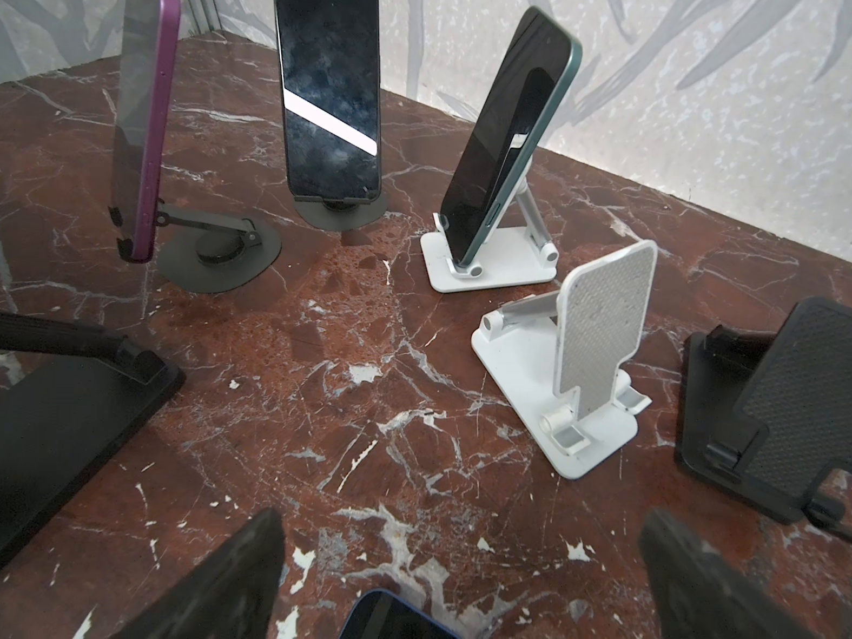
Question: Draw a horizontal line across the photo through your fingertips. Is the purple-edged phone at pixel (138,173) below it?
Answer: no

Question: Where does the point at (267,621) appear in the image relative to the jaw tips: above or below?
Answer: below

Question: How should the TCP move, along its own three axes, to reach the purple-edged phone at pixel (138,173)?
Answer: 18.5 centimeters left, 6.3 centimeters up and 15.5 centimeters forward

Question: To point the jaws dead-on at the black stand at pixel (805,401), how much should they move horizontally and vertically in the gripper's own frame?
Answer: 17.2 centimeters right and 2.9 centimeters down

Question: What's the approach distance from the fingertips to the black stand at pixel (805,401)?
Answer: 8.5 centimeters

